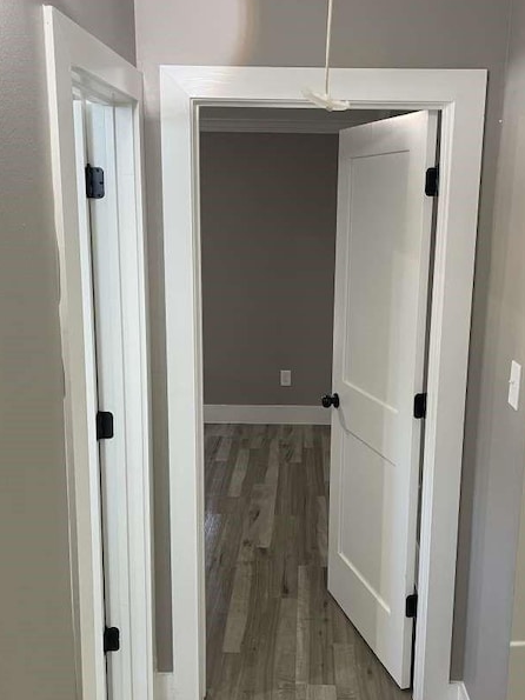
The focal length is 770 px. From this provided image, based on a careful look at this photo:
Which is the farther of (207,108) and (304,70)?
(207,108)

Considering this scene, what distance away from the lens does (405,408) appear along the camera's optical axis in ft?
8.72

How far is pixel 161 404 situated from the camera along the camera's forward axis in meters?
2.50

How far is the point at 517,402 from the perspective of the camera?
6.71ft

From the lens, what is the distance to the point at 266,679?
9.40ft

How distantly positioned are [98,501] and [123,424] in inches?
10.2

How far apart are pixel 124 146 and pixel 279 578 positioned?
2.22 meters

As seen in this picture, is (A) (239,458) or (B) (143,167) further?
(A) (239,458)

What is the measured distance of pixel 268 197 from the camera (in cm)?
571

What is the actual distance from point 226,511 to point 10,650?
10.1ft

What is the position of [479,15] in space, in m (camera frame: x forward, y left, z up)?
(2.23, -0.63, 0.97)

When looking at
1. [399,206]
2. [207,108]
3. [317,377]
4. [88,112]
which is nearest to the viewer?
[88,112]

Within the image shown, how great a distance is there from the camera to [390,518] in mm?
2825

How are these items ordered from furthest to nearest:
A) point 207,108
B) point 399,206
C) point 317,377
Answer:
1. point 317,377
2. point 207,108
3. point 399,206

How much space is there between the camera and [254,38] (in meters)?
2.27

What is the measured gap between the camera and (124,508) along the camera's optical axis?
2.44 meters

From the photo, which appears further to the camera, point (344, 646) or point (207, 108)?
point (207, 108)

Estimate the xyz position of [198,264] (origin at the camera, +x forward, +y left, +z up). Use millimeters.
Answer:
(2448, 201, 270)

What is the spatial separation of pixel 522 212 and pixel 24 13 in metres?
1.31

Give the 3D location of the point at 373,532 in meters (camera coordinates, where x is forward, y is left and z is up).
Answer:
(2.98, -0.44, -0.72)

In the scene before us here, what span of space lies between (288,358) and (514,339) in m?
3.88

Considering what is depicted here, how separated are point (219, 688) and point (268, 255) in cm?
356

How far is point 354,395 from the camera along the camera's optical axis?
313cm
